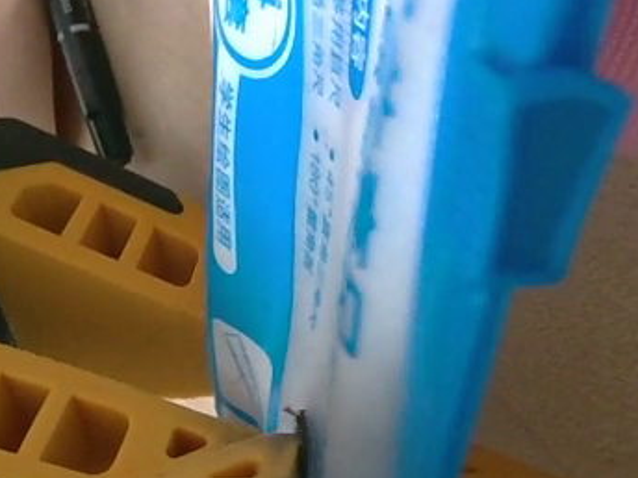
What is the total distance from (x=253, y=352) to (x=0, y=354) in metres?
0.038

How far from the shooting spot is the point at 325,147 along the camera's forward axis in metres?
0.076

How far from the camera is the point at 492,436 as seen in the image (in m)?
0.104

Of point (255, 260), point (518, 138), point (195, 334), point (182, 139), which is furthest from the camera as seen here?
point (182, 139)

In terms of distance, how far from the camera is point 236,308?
108mm

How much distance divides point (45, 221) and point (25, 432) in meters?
0.040

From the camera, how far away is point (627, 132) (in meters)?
0.075

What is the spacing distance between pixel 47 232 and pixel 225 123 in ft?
0.162

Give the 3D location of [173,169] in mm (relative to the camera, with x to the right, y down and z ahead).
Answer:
(-33, -16, 168)

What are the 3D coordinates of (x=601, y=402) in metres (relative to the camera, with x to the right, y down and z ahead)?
(0.034, 0.019, 0.087)

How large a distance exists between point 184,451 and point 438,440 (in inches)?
2.59

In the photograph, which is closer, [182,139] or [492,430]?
[492,430]

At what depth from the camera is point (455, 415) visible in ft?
0.175

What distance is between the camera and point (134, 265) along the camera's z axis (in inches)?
5.20

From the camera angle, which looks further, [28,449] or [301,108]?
[28,449]

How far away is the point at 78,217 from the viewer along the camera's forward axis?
0.133m

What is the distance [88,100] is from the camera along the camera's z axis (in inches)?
7.14

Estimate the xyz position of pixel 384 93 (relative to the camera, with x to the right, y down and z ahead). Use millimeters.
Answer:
(5, -11, 57)

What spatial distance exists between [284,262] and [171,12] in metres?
0.082

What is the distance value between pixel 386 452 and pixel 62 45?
0.155 metres

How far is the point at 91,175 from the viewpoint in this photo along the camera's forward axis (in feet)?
0.456

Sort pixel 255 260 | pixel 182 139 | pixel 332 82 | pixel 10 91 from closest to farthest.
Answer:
pixel 332 82
pixel 255 260
pixel 182 139
pixel 10 91
